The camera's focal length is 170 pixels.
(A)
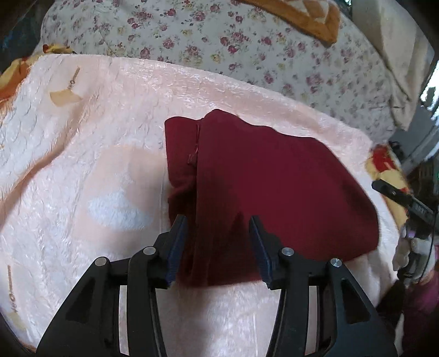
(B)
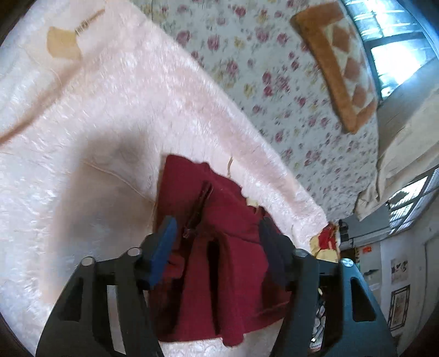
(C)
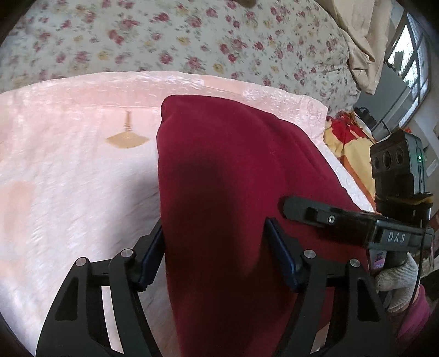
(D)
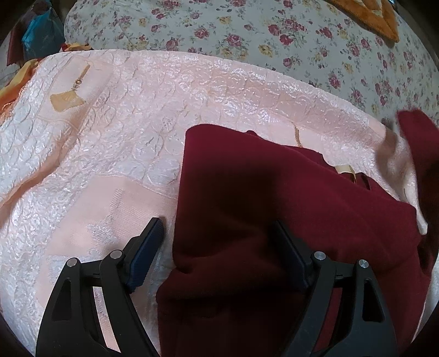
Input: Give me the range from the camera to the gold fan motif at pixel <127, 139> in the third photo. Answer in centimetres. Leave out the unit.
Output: 24
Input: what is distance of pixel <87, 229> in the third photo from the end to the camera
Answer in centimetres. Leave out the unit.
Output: 10
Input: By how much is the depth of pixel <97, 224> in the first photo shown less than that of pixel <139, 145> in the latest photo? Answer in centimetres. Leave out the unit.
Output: 3
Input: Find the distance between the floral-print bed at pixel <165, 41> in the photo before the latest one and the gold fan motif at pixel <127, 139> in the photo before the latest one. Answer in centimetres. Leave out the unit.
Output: 22
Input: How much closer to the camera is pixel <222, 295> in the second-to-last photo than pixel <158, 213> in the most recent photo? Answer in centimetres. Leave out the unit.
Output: 4
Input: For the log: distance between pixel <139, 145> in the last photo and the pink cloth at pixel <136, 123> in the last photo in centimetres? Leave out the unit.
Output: 5
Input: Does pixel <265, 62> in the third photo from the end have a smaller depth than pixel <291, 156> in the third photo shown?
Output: no
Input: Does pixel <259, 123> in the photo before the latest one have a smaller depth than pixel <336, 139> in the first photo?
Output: yes
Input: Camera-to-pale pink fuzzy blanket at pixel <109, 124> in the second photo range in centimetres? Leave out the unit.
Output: 16
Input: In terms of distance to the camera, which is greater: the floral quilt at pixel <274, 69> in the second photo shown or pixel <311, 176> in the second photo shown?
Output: pixel <311, 176> in the second photo shown
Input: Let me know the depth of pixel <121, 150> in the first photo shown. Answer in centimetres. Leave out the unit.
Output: 19
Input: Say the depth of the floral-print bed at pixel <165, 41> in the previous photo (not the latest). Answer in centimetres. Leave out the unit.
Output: 25
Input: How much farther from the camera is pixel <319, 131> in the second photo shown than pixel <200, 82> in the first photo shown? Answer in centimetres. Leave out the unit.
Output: 10
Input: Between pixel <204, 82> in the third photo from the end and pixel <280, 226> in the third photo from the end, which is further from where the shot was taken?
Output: pixel <280, 226> in the third photo from the end
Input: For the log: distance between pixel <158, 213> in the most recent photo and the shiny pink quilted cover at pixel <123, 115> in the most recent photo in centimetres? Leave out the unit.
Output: 16
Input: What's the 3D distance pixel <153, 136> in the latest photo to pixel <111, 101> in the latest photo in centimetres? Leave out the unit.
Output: 12
